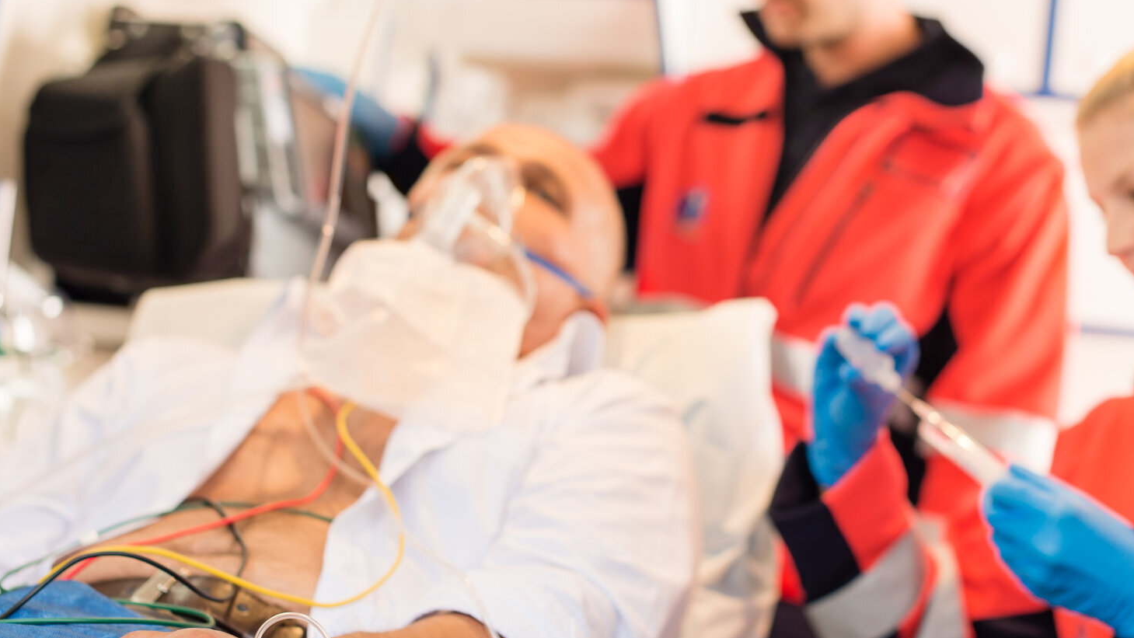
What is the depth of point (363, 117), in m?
2.415
